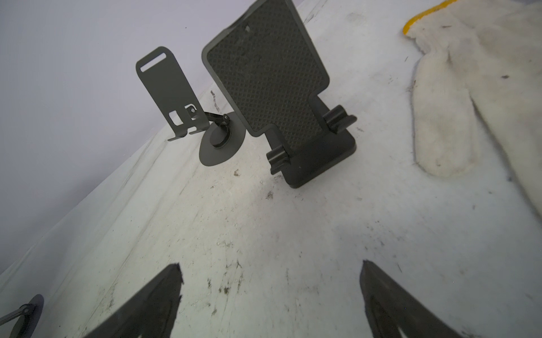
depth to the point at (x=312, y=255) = 14.7 cm
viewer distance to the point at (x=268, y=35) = 12.6 cm
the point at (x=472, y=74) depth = 14.0 cm
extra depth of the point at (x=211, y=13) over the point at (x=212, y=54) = 19.6 cm
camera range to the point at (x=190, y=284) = 18.9 cm
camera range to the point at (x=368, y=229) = 13.7 cm
